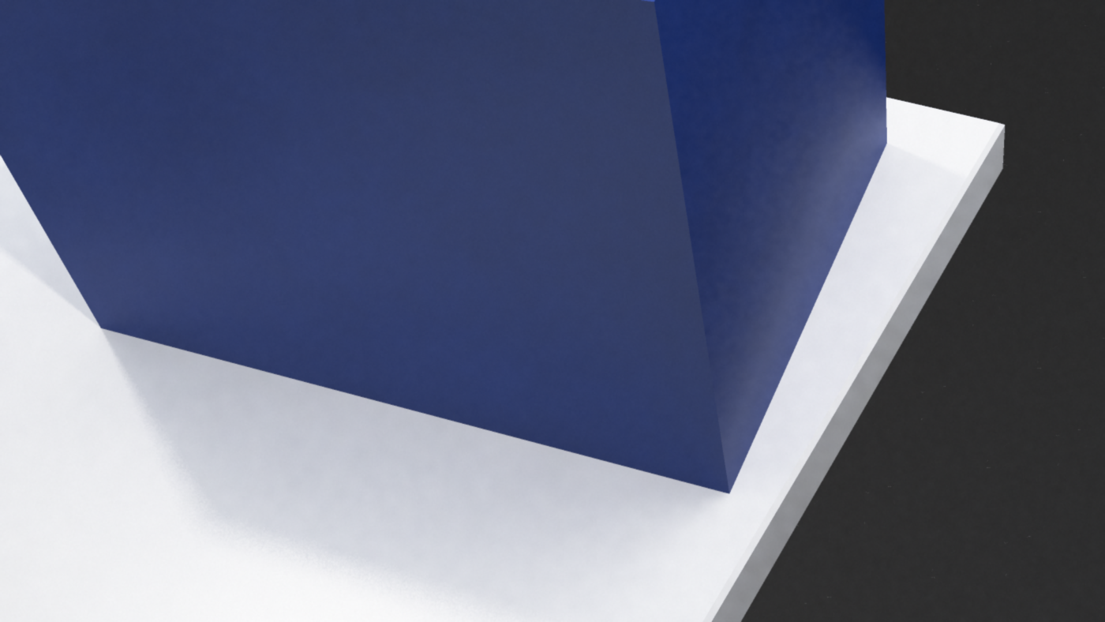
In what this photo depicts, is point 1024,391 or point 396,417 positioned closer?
point 396,417

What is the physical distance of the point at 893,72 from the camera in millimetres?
2078

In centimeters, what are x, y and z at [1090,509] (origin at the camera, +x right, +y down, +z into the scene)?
(55.4, 20.4, 155.3)

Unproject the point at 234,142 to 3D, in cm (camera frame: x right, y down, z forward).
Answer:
(-11.1, -5.9, 52.7)

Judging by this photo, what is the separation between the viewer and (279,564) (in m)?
0.569

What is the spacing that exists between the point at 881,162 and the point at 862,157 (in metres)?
0.031

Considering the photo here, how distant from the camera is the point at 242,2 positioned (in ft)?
1.542

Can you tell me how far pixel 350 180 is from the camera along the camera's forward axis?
514 millimetres

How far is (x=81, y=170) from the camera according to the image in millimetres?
584

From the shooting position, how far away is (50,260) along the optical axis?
716 mm

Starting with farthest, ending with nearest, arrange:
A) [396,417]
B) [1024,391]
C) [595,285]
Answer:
[1024,391] → [396,417] → [595,285]

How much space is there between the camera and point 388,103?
47.5 centimetres

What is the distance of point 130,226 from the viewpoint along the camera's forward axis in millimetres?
600

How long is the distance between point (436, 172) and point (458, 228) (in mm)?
25

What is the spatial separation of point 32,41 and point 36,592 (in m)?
0.209

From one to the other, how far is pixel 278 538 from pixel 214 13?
207 millimetres

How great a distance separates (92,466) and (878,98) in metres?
0.361

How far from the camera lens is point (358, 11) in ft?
1.476

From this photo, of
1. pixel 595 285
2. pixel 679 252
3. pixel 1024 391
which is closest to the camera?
pixel 679 252

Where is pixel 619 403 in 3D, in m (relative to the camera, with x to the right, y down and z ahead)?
(0.024, 0.033, 0.543)

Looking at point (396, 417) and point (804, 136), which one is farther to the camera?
point (396, 417)

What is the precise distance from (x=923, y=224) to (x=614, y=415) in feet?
0.565

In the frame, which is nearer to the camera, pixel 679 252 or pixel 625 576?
pixel 679 252
